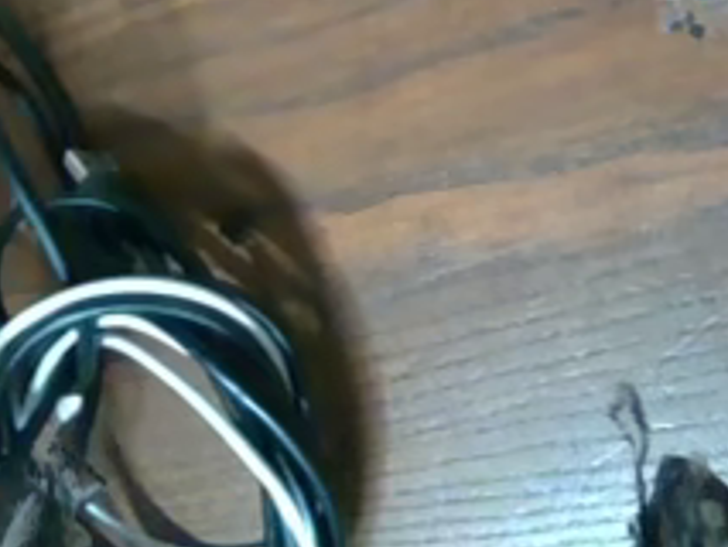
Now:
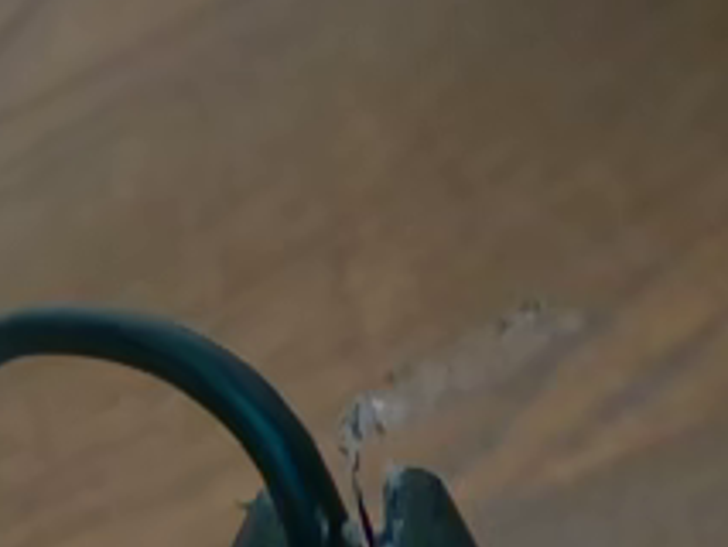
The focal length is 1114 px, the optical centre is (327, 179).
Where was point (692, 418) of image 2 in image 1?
out of view
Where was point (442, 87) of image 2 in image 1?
out of view
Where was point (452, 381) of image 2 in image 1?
out of view
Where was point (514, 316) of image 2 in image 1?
out of view
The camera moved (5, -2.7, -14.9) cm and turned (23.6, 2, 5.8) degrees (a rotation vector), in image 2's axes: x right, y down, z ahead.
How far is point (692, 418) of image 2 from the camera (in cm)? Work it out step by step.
In image 1: out of view, so can't triangulate
Depth by eye ≈ 32.7 cm
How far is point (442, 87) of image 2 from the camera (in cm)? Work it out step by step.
In image 1: out of view, so can't triangulate
Depth by eye ≈ 39.6 cm
